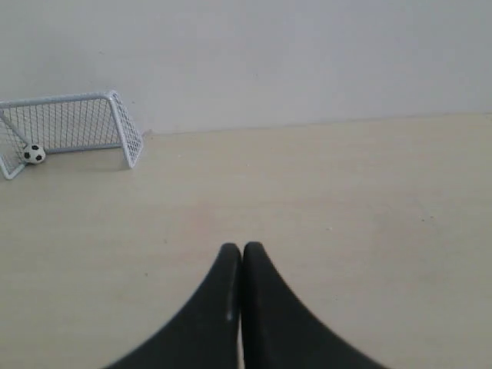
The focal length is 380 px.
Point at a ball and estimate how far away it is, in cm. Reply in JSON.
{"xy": [33, 154], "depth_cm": 63.9}
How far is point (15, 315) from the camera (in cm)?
36.8
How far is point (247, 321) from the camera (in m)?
0.092
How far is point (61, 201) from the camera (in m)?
0.541
